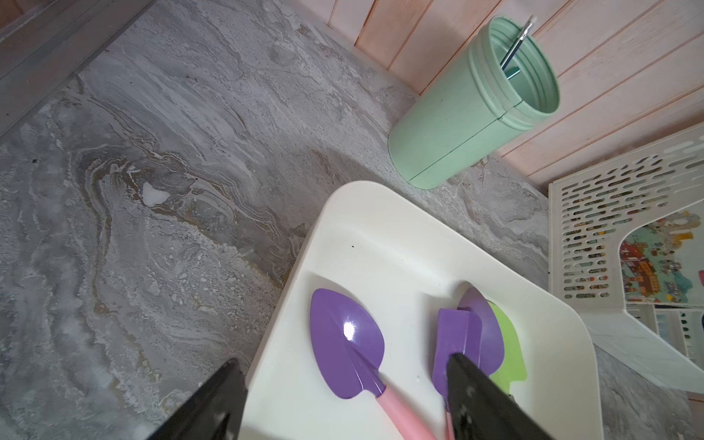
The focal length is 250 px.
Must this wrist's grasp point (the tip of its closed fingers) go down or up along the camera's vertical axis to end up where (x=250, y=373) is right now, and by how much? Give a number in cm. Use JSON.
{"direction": "down", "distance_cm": 5.2}

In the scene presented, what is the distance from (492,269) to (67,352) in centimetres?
36.3

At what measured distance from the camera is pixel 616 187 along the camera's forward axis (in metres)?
0.382

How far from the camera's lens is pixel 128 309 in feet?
0.620

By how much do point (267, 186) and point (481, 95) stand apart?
21.8 cm

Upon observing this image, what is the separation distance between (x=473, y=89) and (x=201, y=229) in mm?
272

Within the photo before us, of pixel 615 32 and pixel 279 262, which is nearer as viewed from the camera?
pixel 279 262

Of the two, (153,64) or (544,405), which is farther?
(544,405)

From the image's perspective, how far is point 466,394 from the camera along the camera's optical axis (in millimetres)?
80

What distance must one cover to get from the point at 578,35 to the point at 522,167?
0.208 m

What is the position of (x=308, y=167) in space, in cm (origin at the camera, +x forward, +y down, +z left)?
(28.2, -6.2, 4.3)

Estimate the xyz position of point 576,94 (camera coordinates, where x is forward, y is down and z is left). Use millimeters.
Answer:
(358, -177, -335)

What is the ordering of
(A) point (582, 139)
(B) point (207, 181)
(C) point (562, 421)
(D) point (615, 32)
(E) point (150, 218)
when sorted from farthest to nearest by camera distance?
(A) point (582, 139)
(D) point (615, 32)
(C) point (562, 421)
(B) point (207, 181)
(E) point (150, 218)

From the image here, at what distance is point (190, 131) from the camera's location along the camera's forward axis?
0.242 meters

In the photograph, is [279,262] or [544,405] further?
[544,405]

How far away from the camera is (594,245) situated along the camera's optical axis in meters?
0.373

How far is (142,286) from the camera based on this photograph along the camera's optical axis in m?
0.196

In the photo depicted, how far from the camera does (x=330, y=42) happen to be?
1.154ft

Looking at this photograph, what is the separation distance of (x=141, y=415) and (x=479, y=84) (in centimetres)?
36.2

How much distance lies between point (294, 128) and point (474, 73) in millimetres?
189

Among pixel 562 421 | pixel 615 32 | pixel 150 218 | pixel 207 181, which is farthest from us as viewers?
pixel 615 32

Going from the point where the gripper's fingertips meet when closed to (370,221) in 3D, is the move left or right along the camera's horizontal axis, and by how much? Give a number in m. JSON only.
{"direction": "right", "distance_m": 0.025}

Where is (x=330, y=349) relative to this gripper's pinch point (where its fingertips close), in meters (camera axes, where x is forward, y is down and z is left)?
(0.126, 0.054, 0.014)

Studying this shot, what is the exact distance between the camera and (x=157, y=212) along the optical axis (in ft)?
0.699

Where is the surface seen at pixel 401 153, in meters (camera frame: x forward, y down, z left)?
(0.316, -0.086, -0.071)

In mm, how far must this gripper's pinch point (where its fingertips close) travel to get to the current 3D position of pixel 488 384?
48

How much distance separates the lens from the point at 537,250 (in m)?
0.410
